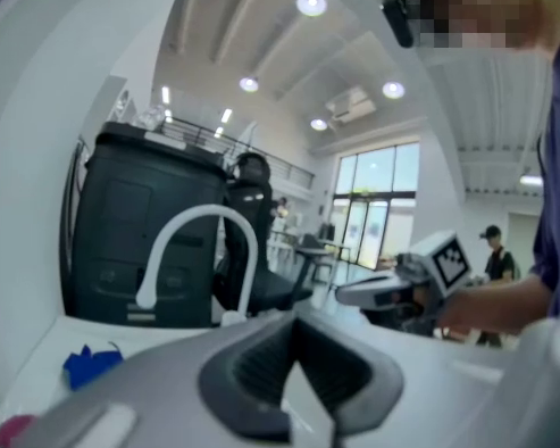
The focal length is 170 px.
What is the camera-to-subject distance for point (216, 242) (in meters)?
0.706

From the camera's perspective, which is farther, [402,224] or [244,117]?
[244,117]

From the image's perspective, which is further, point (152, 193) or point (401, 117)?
point (401, 117)

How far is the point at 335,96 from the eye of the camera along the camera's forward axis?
448.8cm

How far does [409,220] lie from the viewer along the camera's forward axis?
13.026 feet

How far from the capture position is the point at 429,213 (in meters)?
3.304

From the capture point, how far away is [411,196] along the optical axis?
13.083ft

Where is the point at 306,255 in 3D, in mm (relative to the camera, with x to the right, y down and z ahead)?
(137, 166, 882)

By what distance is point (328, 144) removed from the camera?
240.08 inches

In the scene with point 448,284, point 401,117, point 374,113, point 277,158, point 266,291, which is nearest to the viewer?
point 448,284

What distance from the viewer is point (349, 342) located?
0.065 metres

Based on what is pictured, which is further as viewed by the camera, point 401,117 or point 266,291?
point 401,117

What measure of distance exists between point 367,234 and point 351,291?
5.484 m

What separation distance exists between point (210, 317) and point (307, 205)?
6.474 meters

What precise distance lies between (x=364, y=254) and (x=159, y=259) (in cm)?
558.9

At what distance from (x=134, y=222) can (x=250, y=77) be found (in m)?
5.614

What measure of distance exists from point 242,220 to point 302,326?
0.864 ft

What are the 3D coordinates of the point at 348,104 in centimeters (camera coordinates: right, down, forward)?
(196.0, -360.3, 426.8)

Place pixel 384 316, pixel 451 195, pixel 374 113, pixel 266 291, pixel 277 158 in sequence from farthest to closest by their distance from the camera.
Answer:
1. pixel 277 158
2. pixel 374 113
3. pixel 451 195
4. pixel 266 291
5. pixel 384 316

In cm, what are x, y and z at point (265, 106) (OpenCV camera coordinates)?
(-58.2, -421.8, 547.8)

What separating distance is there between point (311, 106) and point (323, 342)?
6.743m

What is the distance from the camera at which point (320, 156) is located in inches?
273.35

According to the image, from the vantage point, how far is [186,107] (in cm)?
446.2
